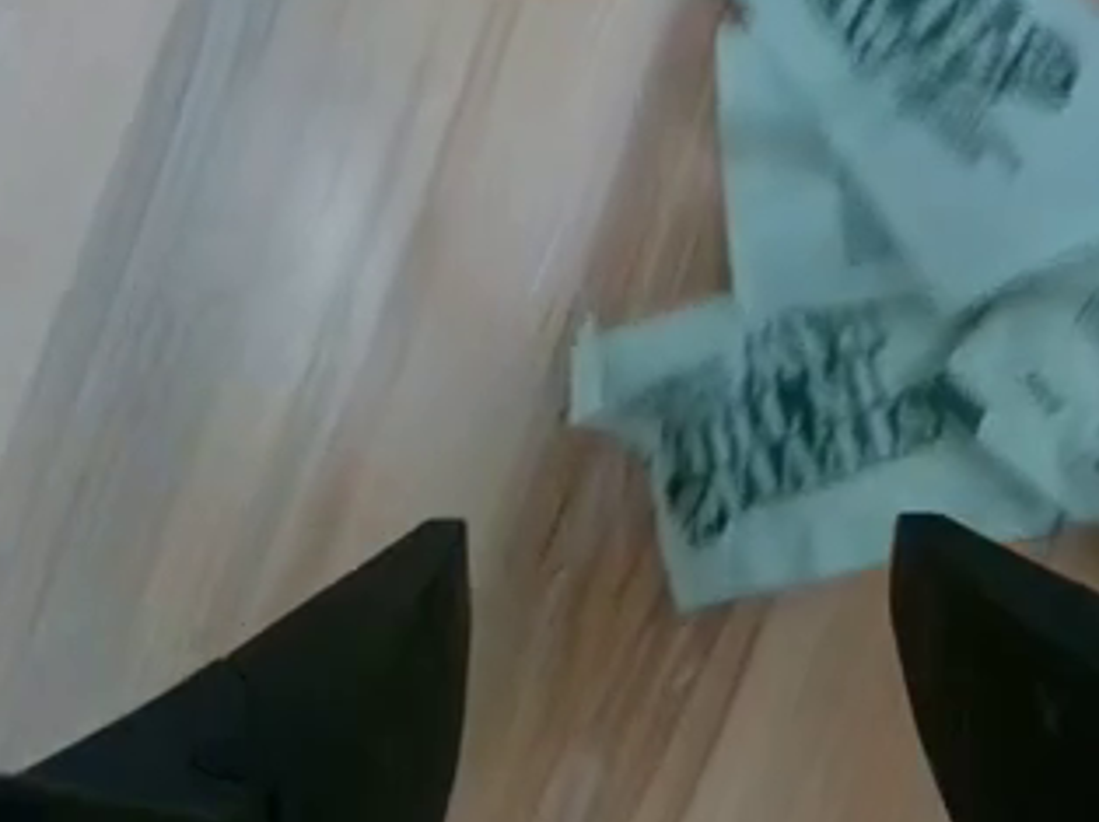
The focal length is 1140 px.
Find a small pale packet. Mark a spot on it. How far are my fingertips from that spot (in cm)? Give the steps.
Where the fingertips would meet: at (694, 568), depth ~ 11.0 cm
Small pale packet: at (796, 414), depth ~ 11.8 cm
Forward = object depth - fingertip depth = 11.8 - 11.0 = 0.8 cm
Right of the fingertips ~ 1.1 cm
Down from the fingertips ~ -1.4 cm
Straight-line distance = sqrt(forward**2 + right**2 + down**2) = sqrt(0.8**2 + 1.1**2 + (-1.4)**2) = 2.0 cm
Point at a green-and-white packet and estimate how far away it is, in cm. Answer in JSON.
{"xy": [1006, 138], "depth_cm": 11.6}
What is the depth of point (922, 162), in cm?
11.6
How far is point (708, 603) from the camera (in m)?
0.121
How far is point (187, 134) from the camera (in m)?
0.122
